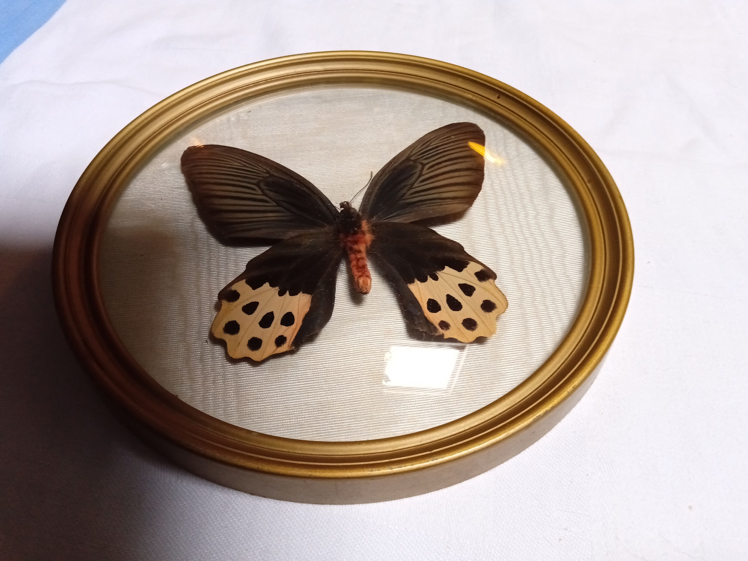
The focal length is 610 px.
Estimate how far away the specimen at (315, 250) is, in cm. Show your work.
Opposite edges: (180, 166), (485, 140)
Physical span ~ 9.7 cm
Span in the image = sqrt((485 - 180)**2 + (166 - 140)**2) = 306 px
Distance from the camera = focal length * physical span / span in the image = 610 * 9.7 / 306 = 19.3 cm
